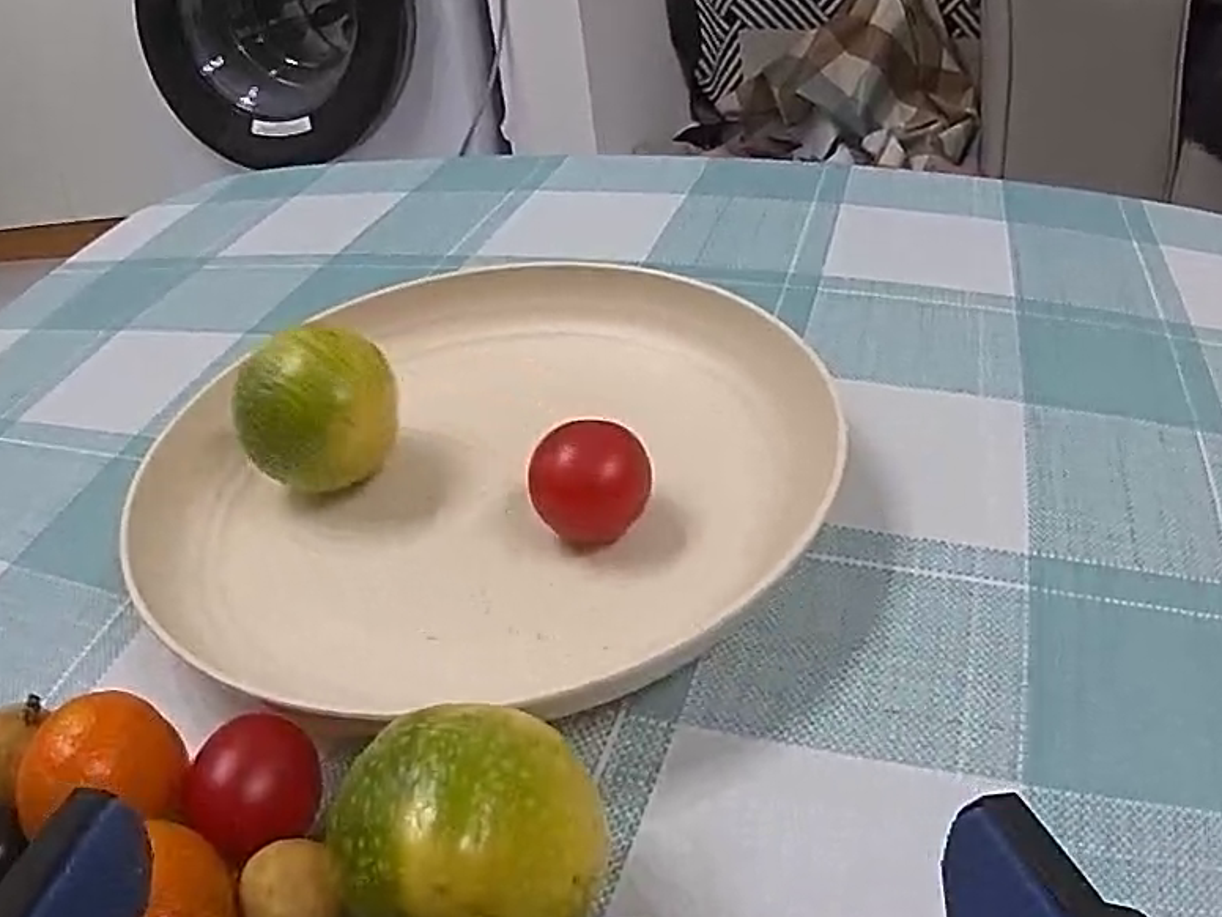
**Question:** If a depth image from this camera shows near things brighter, would the large green-yellow fruit at [468, 837] appear darker than the red tomato at [586, 478]? Return JSON.
**Answer:** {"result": "no"}

**Question:** For the green melon-like fruit at [315, 427] to have a smaller x coordinate than the red tomato at [586, 478], which way must the x-axis increase across the image: left or right? Return JSON.
**Answer:** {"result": "right"}

**Question:** If the image were rotated a full 360 degrees, which side would the green melon-like fruit at [315, 427] be on, left or right? Return JSON.
**Answer:** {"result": "left"}

